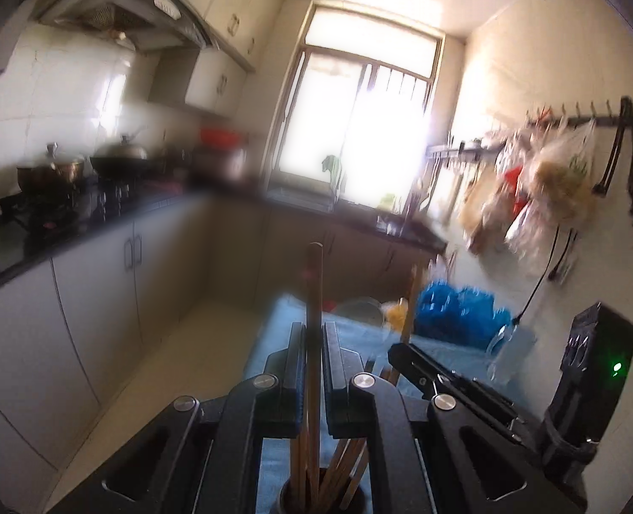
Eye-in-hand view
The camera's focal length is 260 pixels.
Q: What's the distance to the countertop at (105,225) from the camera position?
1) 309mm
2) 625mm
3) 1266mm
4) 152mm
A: 2) 625mm
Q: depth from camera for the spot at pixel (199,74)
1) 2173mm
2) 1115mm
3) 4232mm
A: 2) 1115mm
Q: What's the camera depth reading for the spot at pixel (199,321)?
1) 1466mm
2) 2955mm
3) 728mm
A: 1) 1466mm
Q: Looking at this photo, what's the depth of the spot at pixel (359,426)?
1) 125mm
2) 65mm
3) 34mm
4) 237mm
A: 2) 65mm
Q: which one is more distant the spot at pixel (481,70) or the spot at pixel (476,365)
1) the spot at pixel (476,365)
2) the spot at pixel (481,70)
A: 2) the spot at pixel (481,70)
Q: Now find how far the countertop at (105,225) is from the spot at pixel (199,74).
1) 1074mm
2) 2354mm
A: 1) 1074mm
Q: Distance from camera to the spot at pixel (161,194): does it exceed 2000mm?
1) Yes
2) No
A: 2) No
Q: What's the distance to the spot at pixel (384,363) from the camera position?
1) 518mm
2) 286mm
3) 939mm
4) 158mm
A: 1) 518mm
